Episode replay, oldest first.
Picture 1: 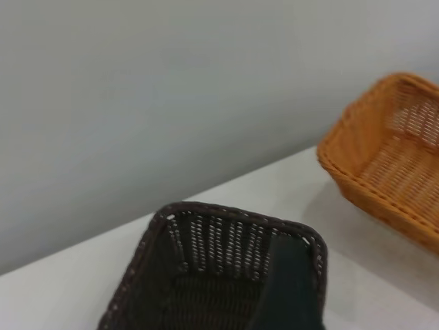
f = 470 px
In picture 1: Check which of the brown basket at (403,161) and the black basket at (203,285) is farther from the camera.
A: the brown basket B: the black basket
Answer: A
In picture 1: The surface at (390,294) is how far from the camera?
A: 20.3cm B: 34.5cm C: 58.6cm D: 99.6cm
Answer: C
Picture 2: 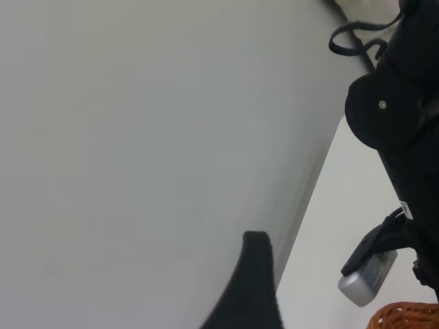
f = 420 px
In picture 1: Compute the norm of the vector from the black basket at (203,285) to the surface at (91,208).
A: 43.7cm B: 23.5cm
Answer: B
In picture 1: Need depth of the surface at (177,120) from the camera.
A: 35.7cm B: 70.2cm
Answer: B
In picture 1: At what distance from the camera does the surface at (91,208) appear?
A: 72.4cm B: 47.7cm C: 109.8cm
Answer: A
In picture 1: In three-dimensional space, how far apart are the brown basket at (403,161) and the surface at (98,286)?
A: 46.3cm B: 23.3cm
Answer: A
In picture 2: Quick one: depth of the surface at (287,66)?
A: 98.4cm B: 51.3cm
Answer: A
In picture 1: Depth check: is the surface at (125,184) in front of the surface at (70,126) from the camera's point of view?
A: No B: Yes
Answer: A
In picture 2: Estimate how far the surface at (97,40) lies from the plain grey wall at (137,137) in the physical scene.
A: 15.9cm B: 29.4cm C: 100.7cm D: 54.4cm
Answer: A
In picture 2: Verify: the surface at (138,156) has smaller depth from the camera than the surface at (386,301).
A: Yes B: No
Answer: B
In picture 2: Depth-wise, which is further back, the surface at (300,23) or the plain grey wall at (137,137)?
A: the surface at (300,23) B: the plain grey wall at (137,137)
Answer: A
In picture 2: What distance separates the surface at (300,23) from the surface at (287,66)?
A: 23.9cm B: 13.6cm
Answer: B
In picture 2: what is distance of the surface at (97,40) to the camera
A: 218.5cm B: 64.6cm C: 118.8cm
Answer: B
